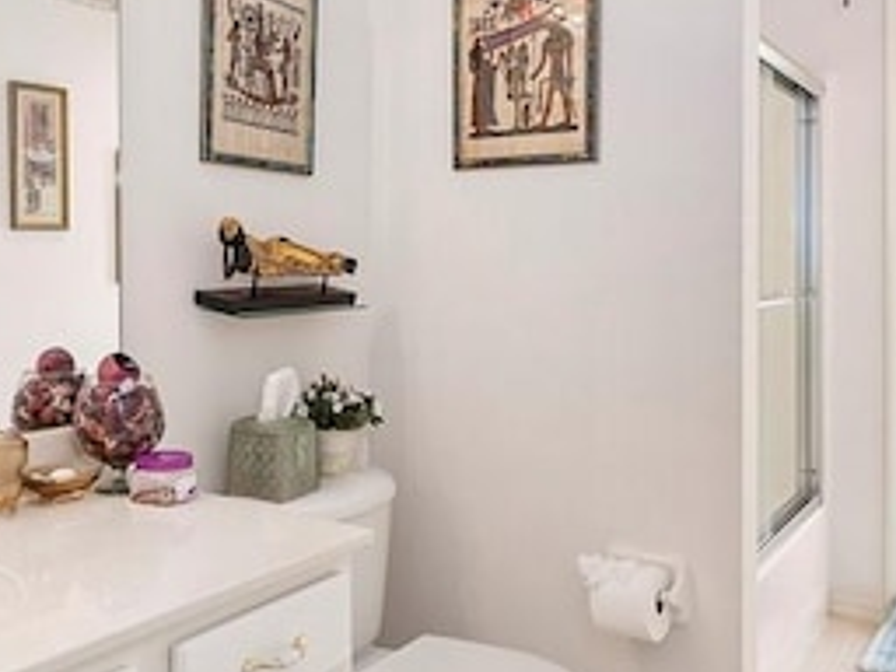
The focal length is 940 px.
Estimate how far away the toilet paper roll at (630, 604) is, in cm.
185.7
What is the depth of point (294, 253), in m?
1.916
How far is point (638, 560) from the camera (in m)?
1.916
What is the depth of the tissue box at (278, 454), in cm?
186.0
